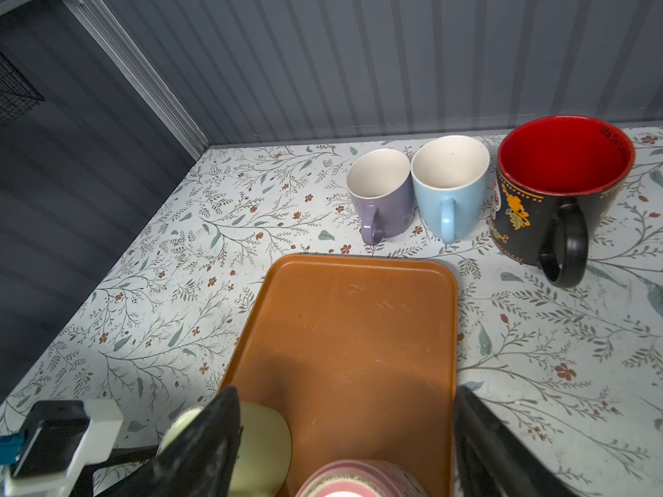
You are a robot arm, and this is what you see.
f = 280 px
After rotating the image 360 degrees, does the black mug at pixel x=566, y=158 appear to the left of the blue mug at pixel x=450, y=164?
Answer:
no
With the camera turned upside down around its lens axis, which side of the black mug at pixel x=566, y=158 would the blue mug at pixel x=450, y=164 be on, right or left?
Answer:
right
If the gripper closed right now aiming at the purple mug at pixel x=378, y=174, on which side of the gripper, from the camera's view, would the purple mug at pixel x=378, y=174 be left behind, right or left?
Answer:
right
